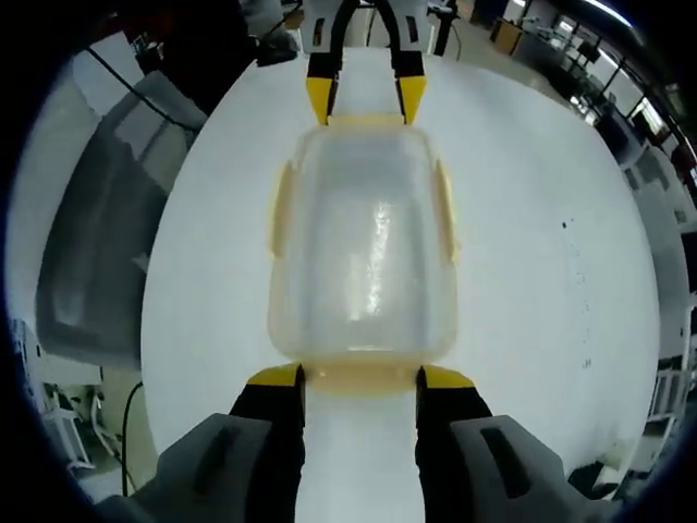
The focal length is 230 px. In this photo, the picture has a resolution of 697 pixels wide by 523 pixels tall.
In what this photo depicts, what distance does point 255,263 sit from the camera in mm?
215

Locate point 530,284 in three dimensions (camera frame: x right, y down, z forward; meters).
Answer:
(0.199, 0.022, 0.211)

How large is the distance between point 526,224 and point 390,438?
288 millimetres

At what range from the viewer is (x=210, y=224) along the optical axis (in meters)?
0.227

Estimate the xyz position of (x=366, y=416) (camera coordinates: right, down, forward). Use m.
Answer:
(0.007, 0.136, 0.175)

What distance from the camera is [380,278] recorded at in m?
0.166

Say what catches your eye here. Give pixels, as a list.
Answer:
- chair [93, 229]

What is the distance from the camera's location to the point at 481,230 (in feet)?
0.749

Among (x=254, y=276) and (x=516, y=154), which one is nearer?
(x=254, y=276)

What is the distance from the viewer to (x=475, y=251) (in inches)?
8.72

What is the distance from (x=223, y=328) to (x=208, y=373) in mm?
53

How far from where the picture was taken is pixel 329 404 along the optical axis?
17.8 cm

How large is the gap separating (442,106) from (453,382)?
39.0 centimetres

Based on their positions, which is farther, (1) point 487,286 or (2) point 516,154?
(2) point 516,154

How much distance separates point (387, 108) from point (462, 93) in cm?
18.5

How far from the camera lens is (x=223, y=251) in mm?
218

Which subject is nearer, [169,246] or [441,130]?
[169,246]

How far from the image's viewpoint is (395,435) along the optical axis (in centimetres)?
16.9
